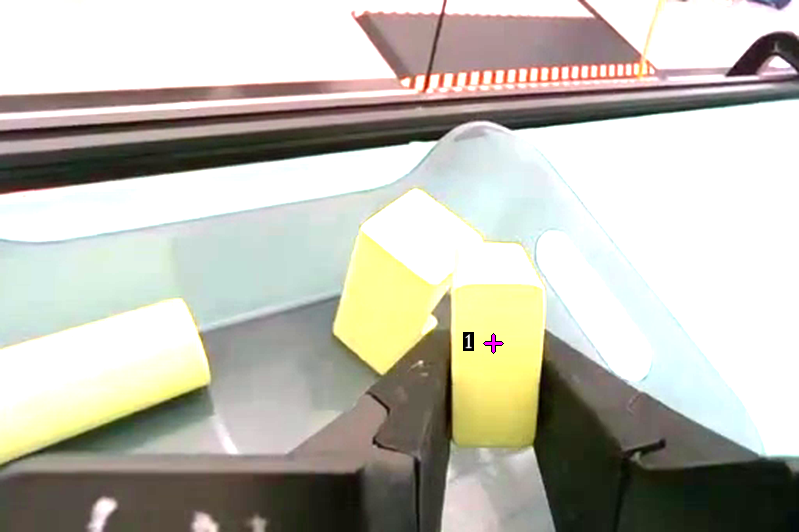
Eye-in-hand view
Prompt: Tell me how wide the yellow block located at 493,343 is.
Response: ~16 mm.

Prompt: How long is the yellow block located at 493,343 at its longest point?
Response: ~42 mm.

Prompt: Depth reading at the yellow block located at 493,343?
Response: ~88 mm.

